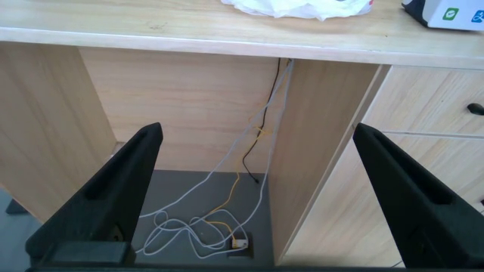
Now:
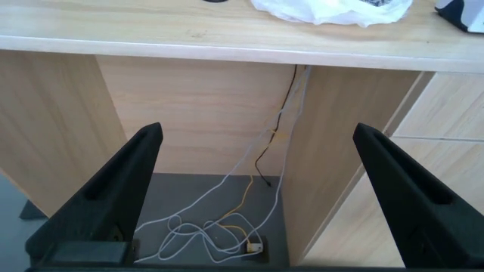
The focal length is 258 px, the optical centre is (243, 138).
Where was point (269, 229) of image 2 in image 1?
[254, 225]
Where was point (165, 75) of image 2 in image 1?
[149, 70]
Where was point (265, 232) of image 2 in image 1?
[251, 228]
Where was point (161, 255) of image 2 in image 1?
[146, 250]
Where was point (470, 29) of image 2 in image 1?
[429, 25]
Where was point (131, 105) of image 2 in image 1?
[116, 100]
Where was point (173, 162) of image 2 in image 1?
[160, 159]
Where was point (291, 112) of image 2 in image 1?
[276, 108]
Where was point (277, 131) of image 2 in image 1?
[263, 128]
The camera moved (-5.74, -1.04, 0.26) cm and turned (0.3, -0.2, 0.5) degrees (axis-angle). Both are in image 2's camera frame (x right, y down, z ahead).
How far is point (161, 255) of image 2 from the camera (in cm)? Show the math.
In image 1: (146, 250)
Lens distortion: small
Corrected for the turn = (146, 250) rotated by (-0.3, 0.2, -0.5) degrees = (148, 252)
Disparity in x = 148 − 161 = -13 px
Pixels from centre = 148 − 243 = -95 px
Depth = (focal length × move right − pixels from centre × move ahead) ÷ disparity = (258 × (-5.74) − (-95) × 0.26) ÷ (-13) = (-1480.92 − (-24.7)) ÷ (-13) = -1456.22 ÷ (-13) = 112.0 cm
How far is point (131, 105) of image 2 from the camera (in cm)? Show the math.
In image 1: (116, 100)
Lens distortion: small
Corrected for the turn = (116, 100) rotated by (-0.3, 0.2, -0.5) degrees = (117, 103)
Disparity in x = 117 − 131 = -14 px
Pixels from centre = 117 − 243 = -126 px
Depth = (focal length × move right − pixels from centre × move ahead) ÷ disparity = (258 × (-5.74) − (-126) × 0.26) ÷ (-14) = (-1480.92 − (-32.76)) ÷ (-14) = -1448.16 ÷ (-14) = 103.4 cm
